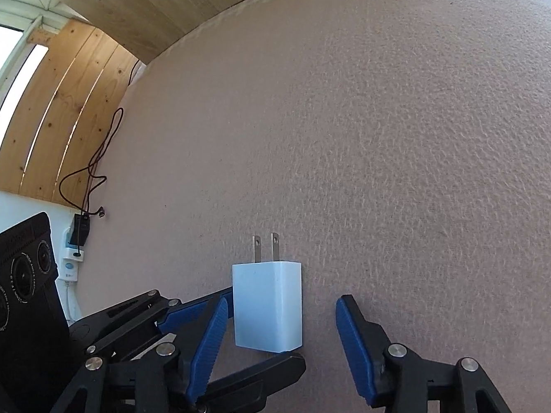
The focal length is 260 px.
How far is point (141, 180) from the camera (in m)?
0.286
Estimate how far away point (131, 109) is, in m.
0.397
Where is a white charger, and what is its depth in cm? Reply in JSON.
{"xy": [269, 288], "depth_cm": 12.4}
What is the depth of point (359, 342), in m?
0.081
